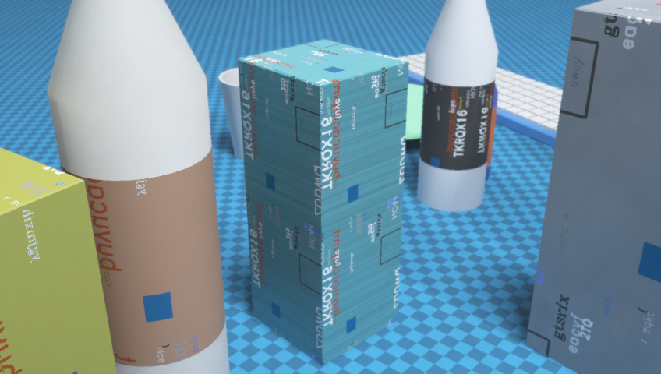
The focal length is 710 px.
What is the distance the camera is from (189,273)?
36.7 centimetres

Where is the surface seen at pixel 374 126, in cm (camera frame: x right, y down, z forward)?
(2.5, -3.4, 40.0)

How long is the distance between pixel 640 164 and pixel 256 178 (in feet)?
0.705

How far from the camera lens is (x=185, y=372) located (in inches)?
15.27

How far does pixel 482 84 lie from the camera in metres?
0.580

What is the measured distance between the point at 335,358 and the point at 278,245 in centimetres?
8.1

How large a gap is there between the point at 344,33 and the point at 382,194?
0.851m

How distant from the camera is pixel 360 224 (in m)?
0.420

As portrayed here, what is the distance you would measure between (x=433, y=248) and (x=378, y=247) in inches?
5.56

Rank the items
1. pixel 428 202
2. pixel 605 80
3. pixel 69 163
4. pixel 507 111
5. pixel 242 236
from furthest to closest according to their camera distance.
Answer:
pixel 507 111
pixel 428 202
pixel 242 236
pixel 605 80
pixel 69 163

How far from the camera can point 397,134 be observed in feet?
1.368

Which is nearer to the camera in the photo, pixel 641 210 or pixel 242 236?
pixel 641 210

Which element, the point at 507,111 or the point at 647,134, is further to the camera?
the point at 507,111

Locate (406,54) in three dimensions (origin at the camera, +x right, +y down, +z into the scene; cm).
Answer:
(11.9, -20.6, 110.4)

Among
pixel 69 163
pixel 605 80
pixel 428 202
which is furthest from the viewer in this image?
pixel 428 202

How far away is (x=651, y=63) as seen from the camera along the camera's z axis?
0.344m

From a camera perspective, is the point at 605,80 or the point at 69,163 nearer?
the point at 69,163

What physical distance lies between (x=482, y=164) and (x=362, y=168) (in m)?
0.243

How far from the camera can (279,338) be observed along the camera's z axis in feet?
1.524

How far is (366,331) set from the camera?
1.508ft

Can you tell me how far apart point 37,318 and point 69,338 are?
0.021 m

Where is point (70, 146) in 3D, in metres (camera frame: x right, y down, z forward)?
(-0.122, -0.019, 0.332)

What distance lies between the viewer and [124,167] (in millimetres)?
329
